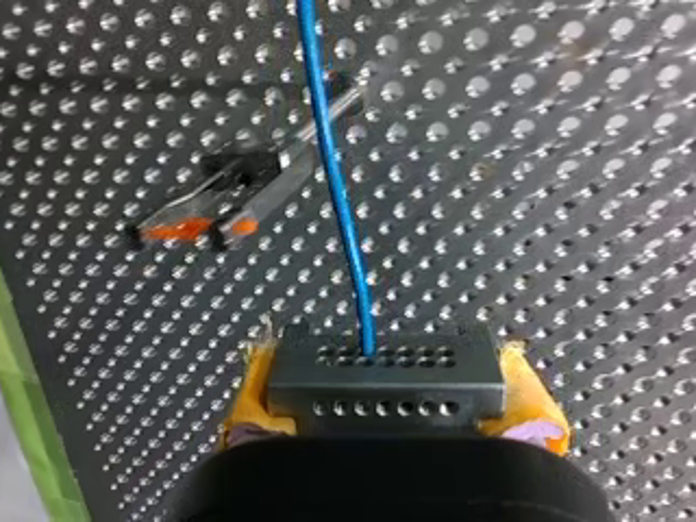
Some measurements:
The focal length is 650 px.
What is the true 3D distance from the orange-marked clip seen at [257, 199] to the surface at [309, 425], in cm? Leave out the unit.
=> 8.5
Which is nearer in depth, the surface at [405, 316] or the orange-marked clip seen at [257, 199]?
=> orange-marked clip seen at [257, 199]
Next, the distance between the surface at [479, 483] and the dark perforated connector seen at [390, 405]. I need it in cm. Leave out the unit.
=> 3.9
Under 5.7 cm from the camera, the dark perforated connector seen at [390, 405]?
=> no
